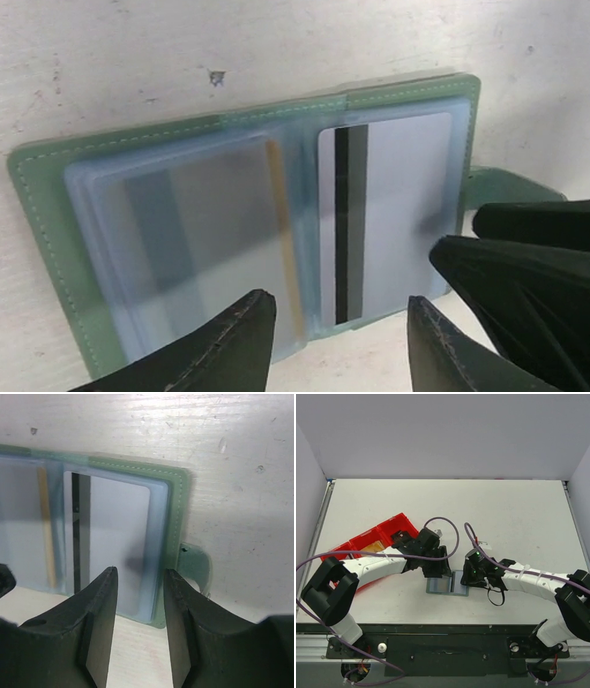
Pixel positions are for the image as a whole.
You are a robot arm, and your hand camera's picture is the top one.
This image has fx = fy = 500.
(1) What lateral correction lines the TCP up with the card holder at (42, 201)?
Solution: 8.4 cm left
(2) Teleop check — nudging the hand 3.2 cm forward, would it still be short of the card holder at (42, 201)? Return a boolean.
Solution: false
